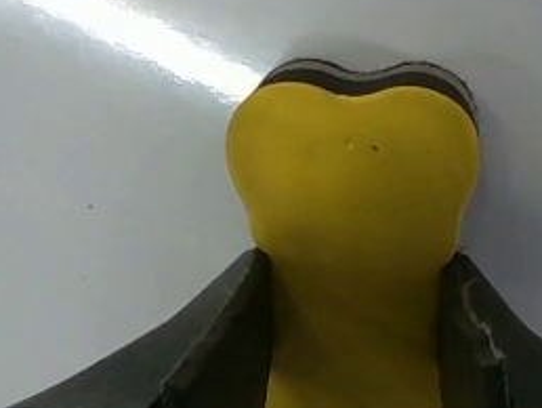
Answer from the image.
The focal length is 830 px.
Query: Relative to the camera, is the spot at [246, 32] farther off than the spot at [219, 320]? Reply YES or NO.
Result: YES
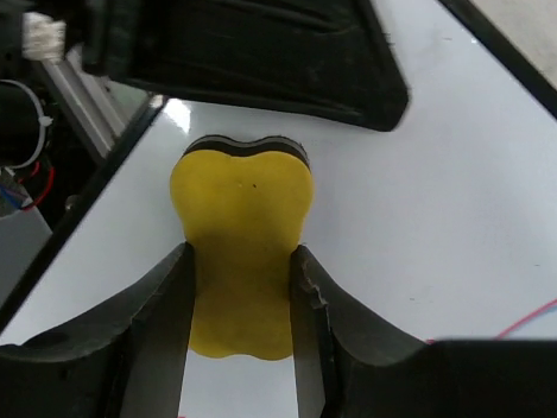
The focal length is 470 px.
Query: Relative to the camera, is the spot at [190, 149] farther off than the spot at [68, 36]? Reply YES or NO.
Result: YES
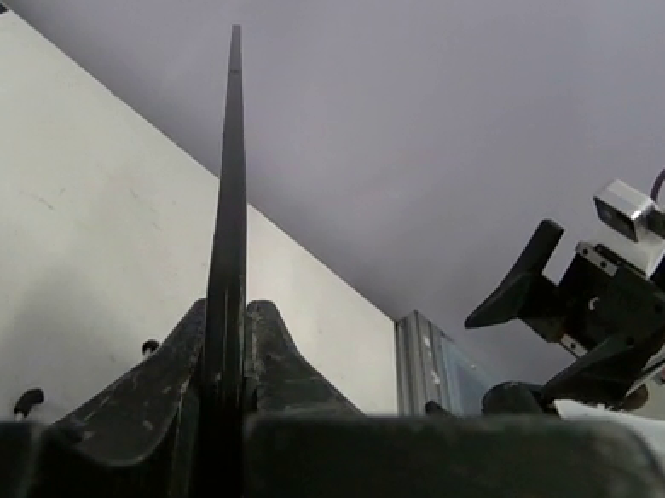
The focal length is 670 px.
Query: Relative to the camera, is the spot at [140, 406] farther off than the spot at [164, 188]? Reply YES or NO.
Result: NO
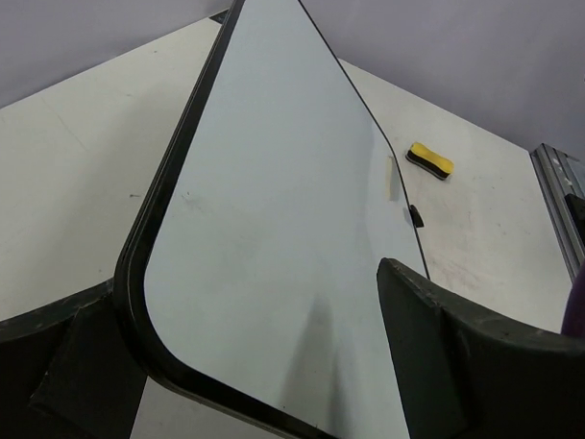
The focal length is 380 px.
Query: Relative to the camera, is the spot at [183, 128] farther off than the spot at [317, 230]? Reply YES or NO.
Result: NO
